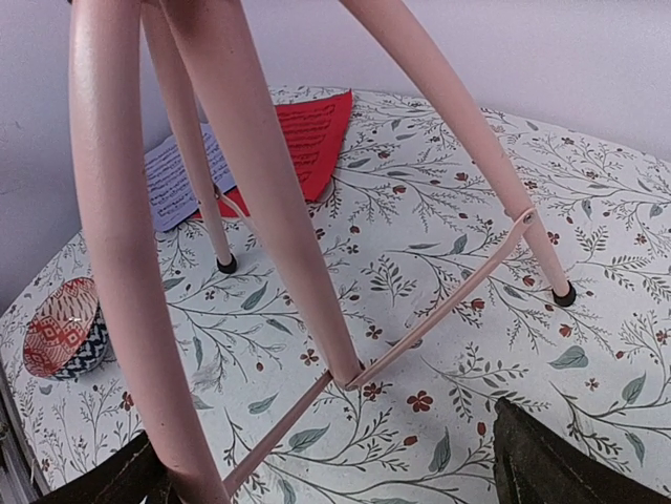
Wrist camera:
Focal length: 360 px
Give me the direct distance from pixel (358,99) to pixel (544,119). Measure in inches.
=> 12.0 in
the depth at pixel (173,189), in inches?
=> 19.3 in
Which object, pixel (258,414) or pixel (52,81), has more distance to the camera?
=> pixel (52,81)
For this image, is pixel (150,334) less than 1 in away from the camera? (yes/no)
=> no
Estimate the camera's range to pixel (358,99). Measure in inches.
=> 22.4 in
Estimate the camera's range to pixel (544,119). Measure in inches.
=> 17.2 in
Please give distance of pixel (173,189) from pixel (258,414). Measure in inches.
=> 14.6 in
